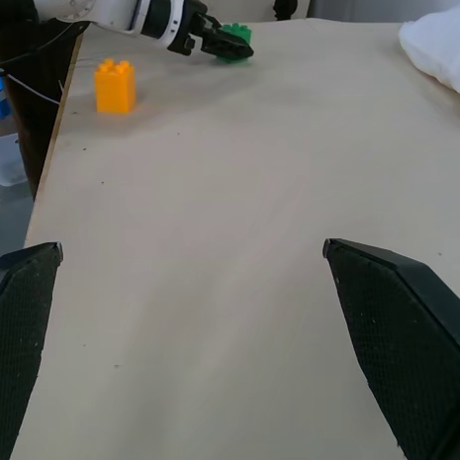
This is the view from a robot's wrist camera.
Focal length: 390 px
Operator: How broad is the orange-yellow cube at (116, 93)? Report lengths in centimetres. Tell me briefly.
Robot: It's about 3.6 centimetres across.
